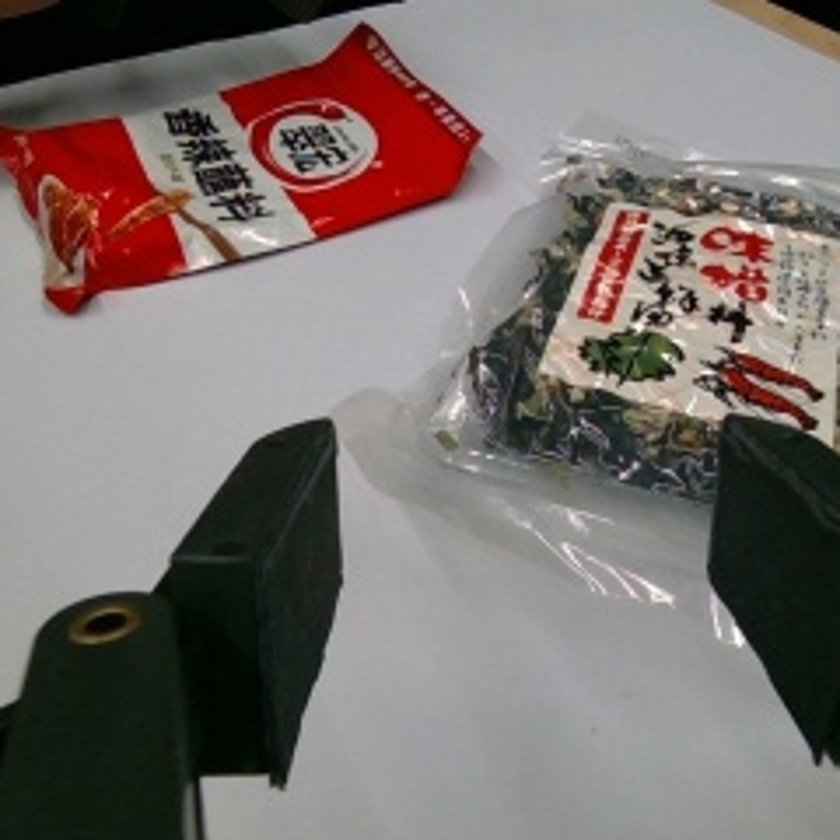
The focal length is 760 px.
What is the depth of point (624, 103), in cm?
42.8
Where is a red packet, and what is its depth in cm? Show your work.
Location: (194, 183)
Opposite edges: (34, 216), (440, 96)
Apparent size = √((440 − 34)² + (216 − 96)²) = 423 px
Real size ≈ 21.0 cm
Depth = focal length × real size ÷ apparent size = 760 × 21.0 ÷ 423 = 37.7 cm
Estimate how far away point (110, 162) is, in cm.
37.1
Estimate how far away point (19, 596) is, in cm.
23.2
